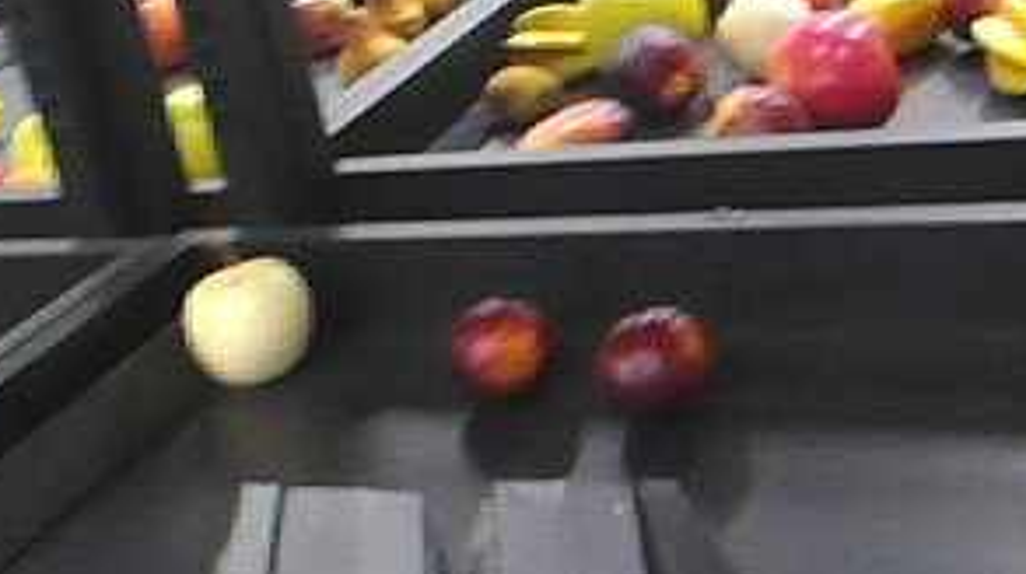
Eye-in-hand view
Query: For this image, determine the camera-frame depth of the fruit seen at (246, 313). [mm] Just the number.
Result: 1103
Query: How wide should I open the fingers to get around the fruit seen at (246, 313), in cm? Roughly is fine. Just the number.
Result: 8
